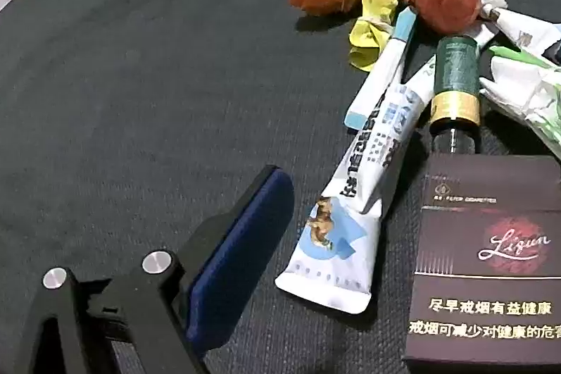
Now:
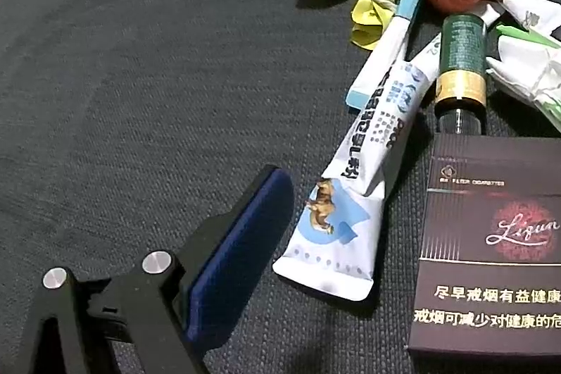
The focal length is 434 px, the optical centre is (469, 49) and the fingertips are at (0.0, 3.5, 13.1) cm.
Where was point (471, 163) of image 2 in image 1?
[464, 181]
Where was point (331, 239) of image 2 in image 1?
[330, 255]
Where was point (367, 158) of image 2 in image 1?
[364, 178]
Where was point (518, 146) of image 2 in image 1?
[510, 164]
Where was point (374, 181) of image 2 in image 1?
[371, 199]
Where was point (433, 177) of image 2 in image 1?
[427, 195]
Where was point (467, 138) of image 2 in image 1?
[461, 157]
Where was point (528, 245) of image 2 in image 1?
[519, 259]
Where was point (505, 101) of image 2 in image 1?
[499, 119]
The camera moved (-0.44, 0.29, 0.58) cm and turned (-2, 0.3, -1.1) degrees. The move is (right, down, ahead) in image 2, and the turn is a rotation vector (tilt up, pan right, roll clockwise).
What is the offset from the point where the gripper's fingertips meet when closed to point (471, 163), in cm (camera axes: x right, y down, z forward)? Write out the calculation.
Match in image 1: (464, 181)
Lens distortion: too large to triangulate
Depth ≈ 14.1 cm
Right of the camera = (x - centre x) × depth / focal length = (471 - 469) × 14.1 / 434 = 0.1 cm
Down from the camera = (y - centre y) × depth / focal length = (163 - 49) × 14.1 / 434 = 3.7 cm
Offset = (right, down, depth) - fingertips = (0.1, 3.7, 14.1) - (0.0, 3.5, 13.1) = (0.1, 0.2, 1.0) cm
Is that point where the fingertips would close? maybe
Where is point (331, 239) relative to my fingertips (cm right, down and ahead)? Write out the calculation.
Match in image 1: (330, 255)
Lens distortion: too large to triangulate
Depth ≈ 12.8 cm
Right of the camera ≈ -4.6 cm
Down from the camera ≈ 6.3 cm
Offset = (right, down, depth) - fingertips = (-4.6, 6.3, 12.8) - (0.0, 3.5, 13.1) = (-4.6, 2.8, -0.3) cm
Is that point where the fingertips would close? no
